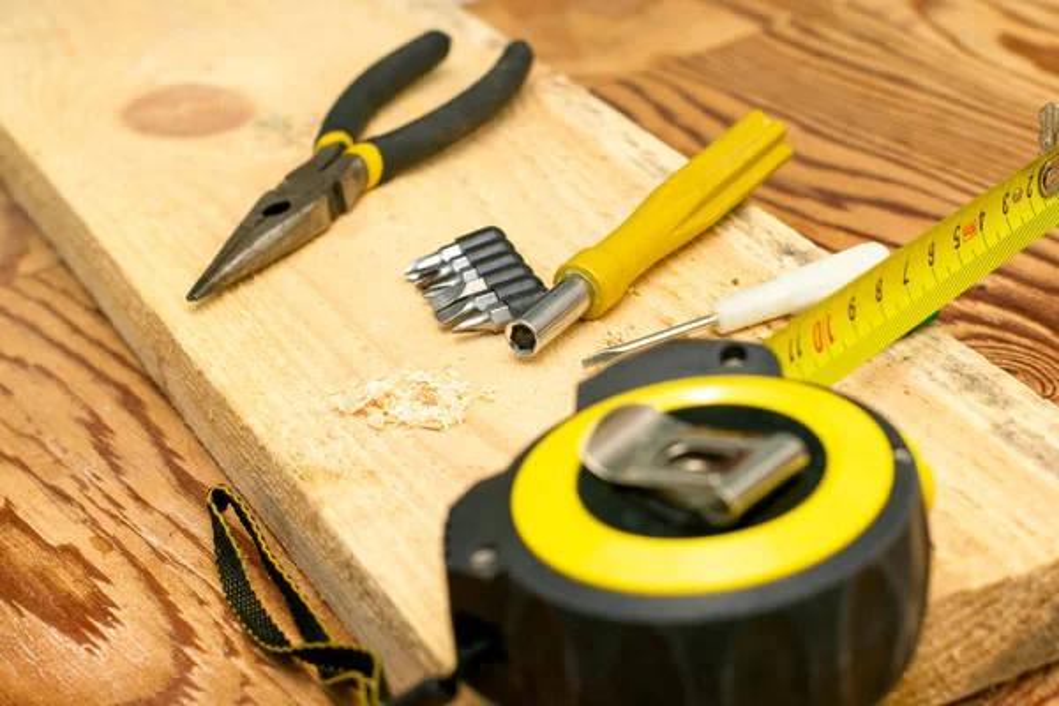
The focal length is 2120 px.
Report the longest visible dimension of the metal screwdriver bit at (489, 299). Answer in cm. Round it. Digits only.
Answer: 3
